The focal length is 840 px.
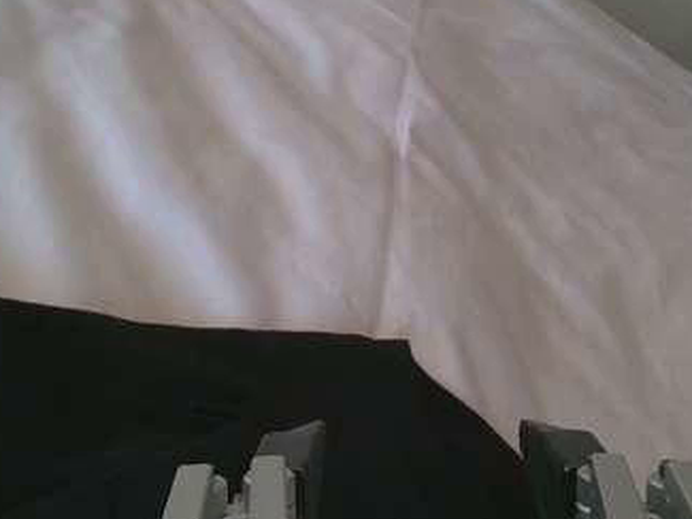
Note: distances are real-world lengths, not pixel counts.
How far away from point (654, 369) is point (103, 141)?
0.341 m

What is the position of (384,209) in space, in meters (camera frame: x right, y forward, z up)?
(0.021, 0.457, 0.027)

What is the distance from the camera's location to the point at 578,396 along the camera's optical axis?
438 millimetres

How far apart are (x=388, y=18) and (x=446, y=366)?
0.430m

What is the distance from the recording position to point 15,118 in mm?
390

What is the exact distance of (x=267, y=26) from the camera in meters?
0.618

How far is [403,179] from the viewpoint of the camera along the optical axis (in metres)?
0.501

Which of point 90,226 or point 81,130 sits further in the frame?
point 81,130

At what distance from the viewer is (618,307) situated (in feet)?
1.764

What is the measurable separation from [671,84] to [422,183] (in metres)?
0.827

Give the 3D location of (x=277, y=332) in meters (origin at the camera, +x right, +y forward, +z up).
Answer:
(-0.027, 0.345, -0.030)

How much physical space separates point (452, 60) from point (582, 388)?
36.8cm

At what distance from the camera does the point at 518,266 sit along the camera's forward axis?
510mm

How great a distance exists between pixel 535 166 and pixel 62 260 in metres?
0.415

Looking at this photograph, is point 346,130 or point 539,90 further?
point 539,90

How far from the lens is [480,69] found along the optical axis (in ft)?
2.463

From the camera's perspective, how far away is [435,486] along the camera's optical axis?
0.324 meters

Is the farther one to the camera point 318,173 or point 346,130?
point 346,130

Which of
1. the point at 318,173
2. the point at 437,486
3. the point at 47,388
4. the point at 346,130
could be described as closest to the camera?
the point at 47,388

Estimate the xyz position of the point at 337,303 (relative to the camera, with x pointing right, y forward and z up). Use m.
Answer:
(-0.003, 0.382, -0.020)

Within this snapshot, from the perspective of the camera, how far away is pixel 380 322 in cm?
38.2

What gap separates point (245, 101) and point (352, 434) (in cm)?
25.3

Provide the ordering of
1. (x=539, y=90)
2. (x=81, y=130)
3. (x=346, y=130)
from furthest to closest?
(x=539, y=90), (x=346, y=130), (x=81, y=130)
